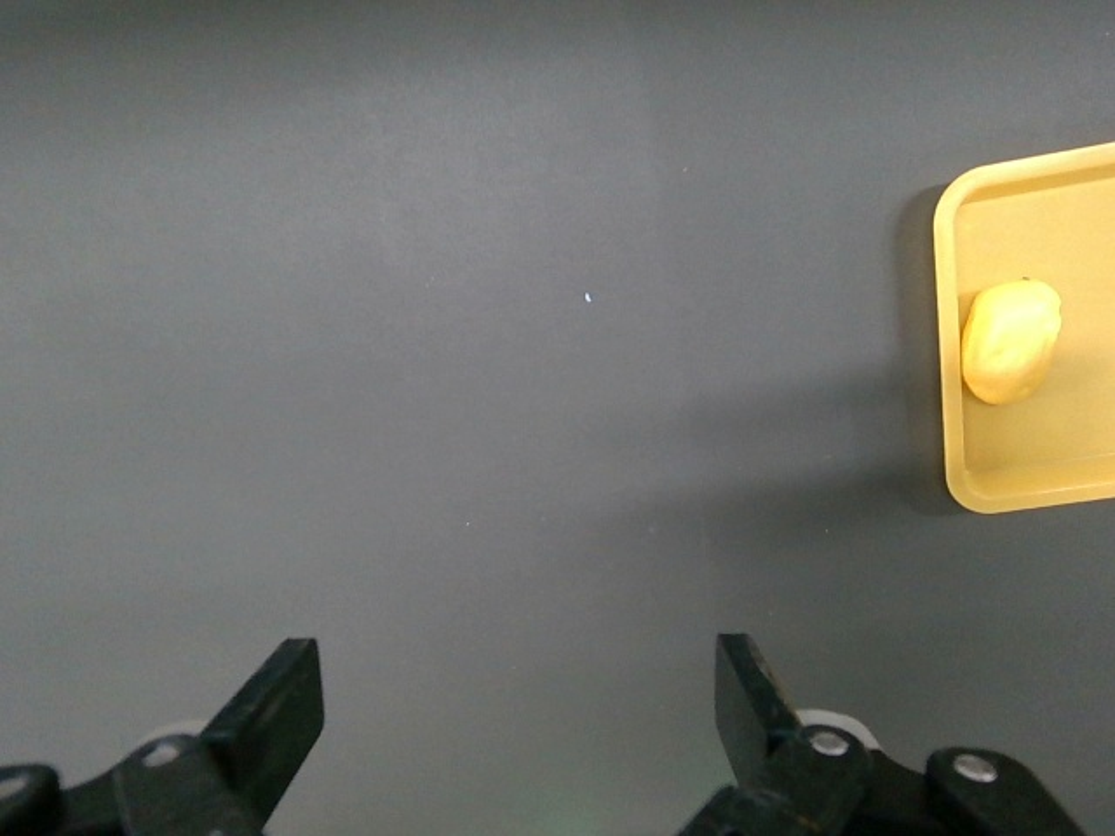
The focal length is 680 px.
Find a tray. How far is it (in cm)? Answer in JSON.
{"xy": [1035, 216], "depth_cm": 49.2}
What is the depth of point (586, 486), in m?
0.56
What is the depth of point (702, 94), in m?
0.49
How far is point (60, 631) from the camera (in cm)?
62.7
